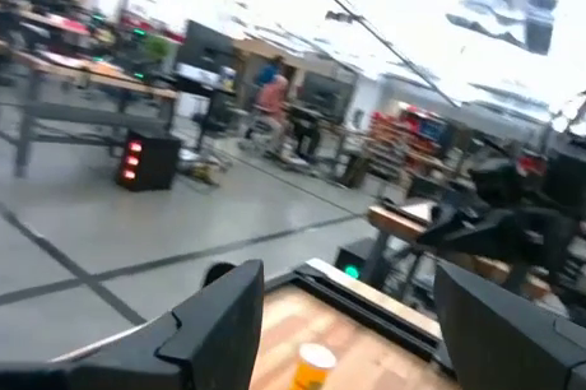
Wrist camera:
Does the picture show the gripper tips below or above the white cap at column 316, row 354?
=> Above.
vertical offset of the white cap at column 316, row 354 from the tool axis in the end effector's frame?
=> 29.1 centimetres down.
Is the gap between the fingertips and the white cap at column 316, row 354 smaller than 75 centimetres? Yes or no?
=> Yes.
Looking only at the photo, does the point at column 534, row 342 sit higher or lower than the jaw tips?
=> Lower.
